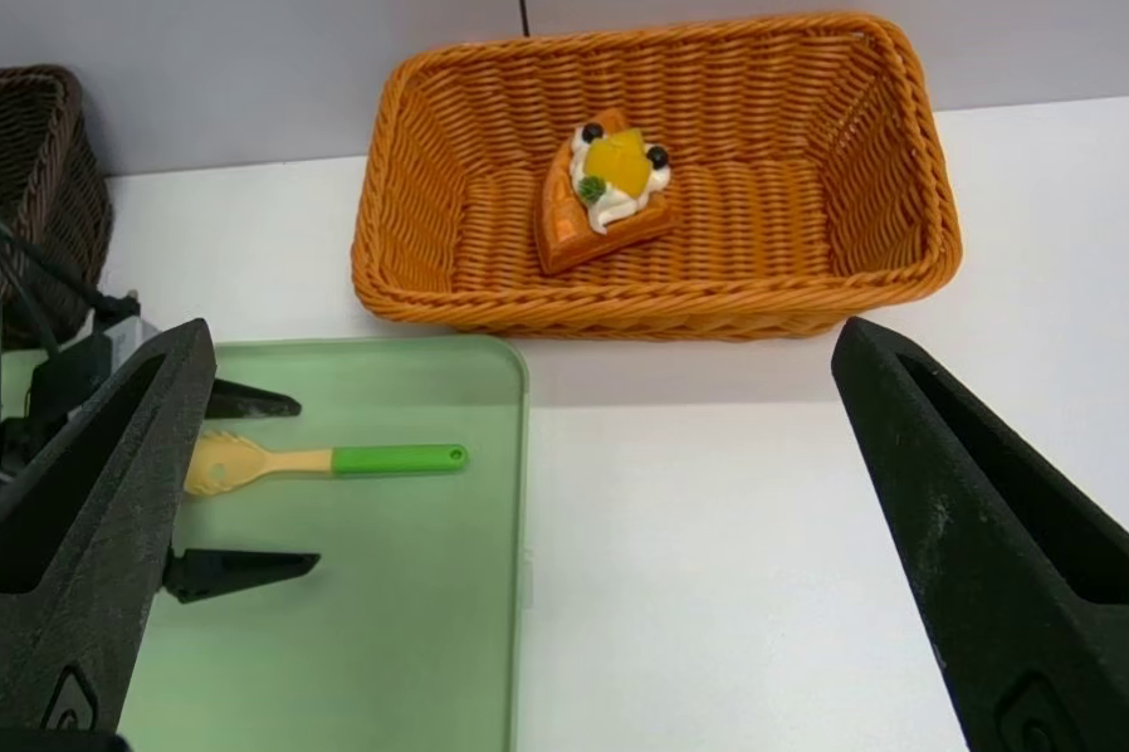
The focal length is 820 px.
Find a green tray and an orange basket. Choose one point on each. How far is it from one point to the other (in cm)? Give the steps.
Green tray: pixel (323, 684), depth ≈ 41.4 cm
Orange basket: pixel (781, 102), depth ≈ 48.7 cm
Offset in the image plane ≈ 41.5 cm
Depth offset = 48.7 − 41.4 = 7.3 cm
Distance = √(offset in the image plane² + depth offset²) = √(41.5² + 7.3²) = 42.1 cm
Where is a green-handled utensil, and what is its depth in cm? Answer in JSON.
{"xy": [234, 460], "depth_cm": 47.5}
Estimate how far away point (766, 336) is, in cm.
45.9
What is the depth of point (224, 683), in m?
0.424
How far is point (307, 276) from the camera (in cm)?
55.0
